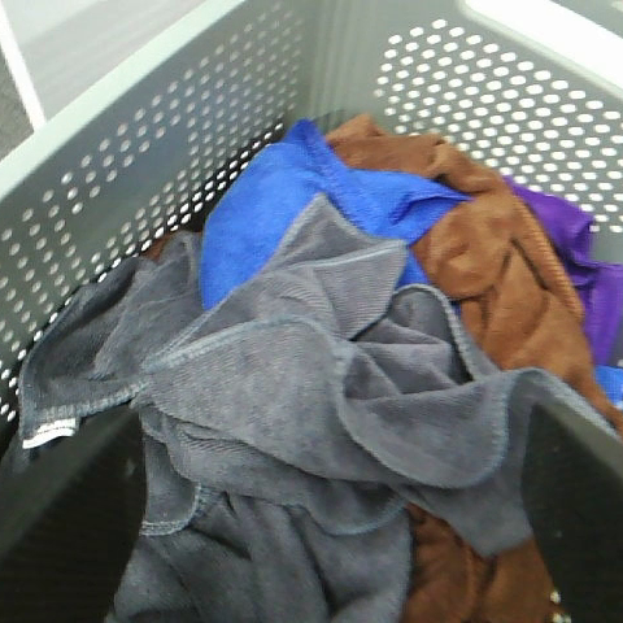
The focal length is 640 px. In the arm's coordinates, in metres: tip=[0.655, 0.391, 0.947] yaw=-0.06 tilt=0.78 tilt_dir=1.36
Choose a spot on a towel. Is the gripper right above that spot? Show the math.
Towel: pixel (312, 391)
Going straight down, the gripper lands at: (269, 509)
Gap right in the picture ≈ 0.012 m
Gap up in the picture ≈ 0.040 m
Picture right, in the arm's axes = (cos(yaw), sin(yaw)) = (cos(-0.06), sin(-0.06)) = (0.998, -0.060)
Picture up, in the arm's axes = (-sin(yaw), cos(yaw)) = (0.060, 0.998)
Move = gap right · picture right + gap up · picture up = 0.012 · (0.998, -0.060) + 0.040 · (0.060, 0.998) = (0.014, 0.039) m
New position = tip + move = (0.655, 0.391) + (0.014, 0.039) = (0.669, 0.430) m
Length of the move = √(0.014² + 0.039²) = 0.041 m
Lined up (within 0.02 m)? 0.041 ≥ 0.02, so no
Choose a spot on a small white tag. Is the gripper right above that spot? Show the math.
Small white tag: pixel (48, 432)
Going straight down, the gripper lands at: (269, 509)
Gap right in the picture ≈ -0.092 m
Gap up in the picture ≈ 0.029 m
Picture right, in the arm's axes = (cos(yaw), sin(yaw)) = (cos(-0.06), sin(-0.06)) = (0.998, -0.060)
Picture up, in the arm's axes = (-sin(yaw), cos(yaw)) = (0.060, 0.998)
Move = gap right · picture right + gap up · picture up = -0.092 · (0.998, -0.060) + 0.029 · (0.060, 0.998) = (-0.090, 0.034) m
New position = tip + move = (0.655, 0.391) + (-0.090, 0.034) = (0.565, 0.425) m
Length of the move = √((-0.090)² + 0.034²) = 0.096 m
Lined up (within 0.02 m)? 0.096 ≥ 0.02, so no
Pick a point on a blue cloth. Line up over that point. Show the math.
Blue cloth: pixel (265, 209)
Going straight down, the gripper lands at: (269, 509)
Gap right in the picture ≈ -0.008 m
Gap up in the picture ≈ 0.144 m
Picture right, in the arm's axes = (cos(yaw), sin(yaw)) = (cos(-0.06), sin(-0.06)) = (0.998, -0.060)
Picture up, in the arm's axes = (-sin(yaw), cos(yaw)) = (0.060, 0.998)
Move = gap right · picture right + gap up · picture up = -0.008 · (0.998, -0.060) + 0.144 · (0.060, 0.998) = (0.001, 0.144) m
New position = tip + move = (0.655, 0.391) + (0.001, 0.144) = (0.656, 0.535) m
Length of the move = √(0.001² + 0.144²) = 0.144 m
Lined up already (within 0.02 m)? 0.144 ≥ 0.02, so no
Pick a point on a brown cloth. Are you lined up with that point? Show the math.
Brown cloth: pixel (505, 260)
Going straight down, the gripper lands at: (269, 509)
Gap right in the picture ≈ 0.123 m
Gap up in the picture ≈ 0.131 m
Picture right, in the arm's axes = (cos(yaw), sin(yaw)) = (cos(-0.06), sin(-0.06)) = (0.998, -0.060)
Picture up, in the arm's axes = (-sin(yaw), cos(yaw)) = (0.060, 0.998)
Move = gap right · picture right + gap up · picture up = 0.123 · (0.998, -0.060) + 0.131 · (0.060, 0.998) = (0.131, 0.123) m
New position = tip + move = (0.655, 0.391) + (0.131, 0.123) = (0.786, 0.514) m
Length of the move = √(0.131² + 0.123²) = 0.180 m
Lined up (within 0.02 m)? 0.180 ≥ 0.02, so no
